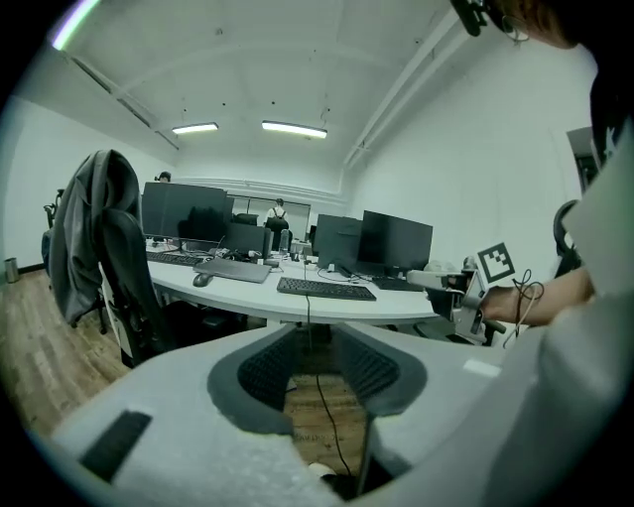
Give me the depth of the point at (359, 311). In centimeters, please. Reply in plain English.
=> The z-distance from the camera to the point at (359, 311) is 52.9 cm.
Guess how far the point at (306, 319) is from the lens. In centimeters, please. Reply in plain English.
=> The range from the camera to the point at (306, 319) is 51.0 cm.
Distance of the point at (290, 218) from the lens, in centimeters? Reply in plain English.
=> The point at (290, 218) has a depth from the camera of 398.4 cm.
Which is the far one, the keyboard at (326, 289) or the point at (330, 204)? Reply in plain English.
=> Of the keyboard at (326, 289) and the point at (330, 204), the camera is farther from the point at (330, 204).
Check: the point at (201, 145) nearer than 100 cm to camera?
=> No
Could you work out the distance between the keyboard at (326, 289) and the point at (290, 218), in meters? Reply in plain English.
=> The straight-line distance between the keyboard at (326, 289) and the point at (290, 218) is 3.594 m.
